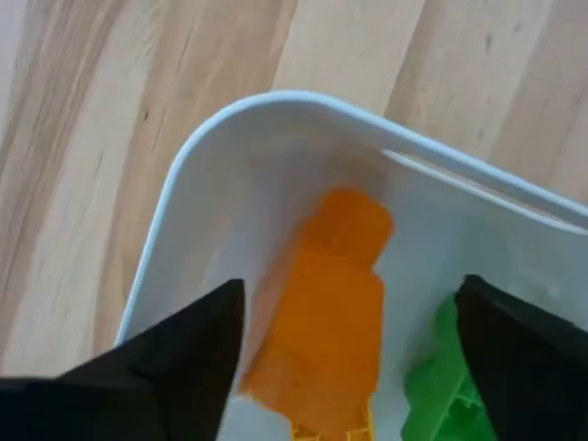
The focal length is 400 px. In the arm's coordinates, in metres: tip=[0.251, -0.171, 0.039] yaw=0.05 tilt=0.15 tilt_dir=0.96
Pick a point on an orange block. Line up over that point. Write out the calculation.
Orange block: at (327, 305)
Spot straight below the gripper: (348, 291)
Gap right in the picture ≈ -0.006 m
Gap up in the picture ≈ -0.003 m
Picture right, in the arm's axes = (cos(yaw), sin(yaw)) = (cos(0.05), sin(0.05)) = (0.999, 0.050)
Picture up, in the arm's axes = (-sin(yaw), cos(yaw)) = (-0.050, 0.999)
Move = gap right × picture right + gap up × picture up = -0.006 × (0.999, 0.050) + (-0.003) × (-0.050, 0.999) = (-0.006, -0.003) m
New position = tip + move = (0.251, -0.171) + (-0.006, -0.003) = (0.245, -0.174) m
Distance to move = √((-0.006)² + (-0.003)²) = 0.007 m
Lined up before moving (within 0.02 m)? 0.007 < 0.02, so yes
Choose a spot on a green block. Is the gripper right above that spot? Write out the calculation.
Green block: at (448, 380)
Spot straight below the gripper: (348, 291)
Gap right in the picture ≈ 0.039 m
Gap up in the picture ≈ -0.041 m
Picture right, in the arm's axes = (cos(yaw), sin(yaw)) = (cos(0.05), sin(0.05)) = (0.999, 0.050)
Picture up, in the arm's axes = (-sin(yaw), cos(yaw)) = (-0.050, 0.999)
Move = gap right × picture right + gap up × picture up = 0.039 × (0.999, 0.050) + (-0.041) × (-0.050, 0.999) = (0.041, -0.039) m
New position = tip + move = (0.251, -0.171) + (0.041, -0.039) = (0.292, -0.210) m
Distance to move = √(0.041² + (-0.039)²) = 0.057 m
Lined up (within 0.02 m)? 0.057 ≥ 0.02, so no
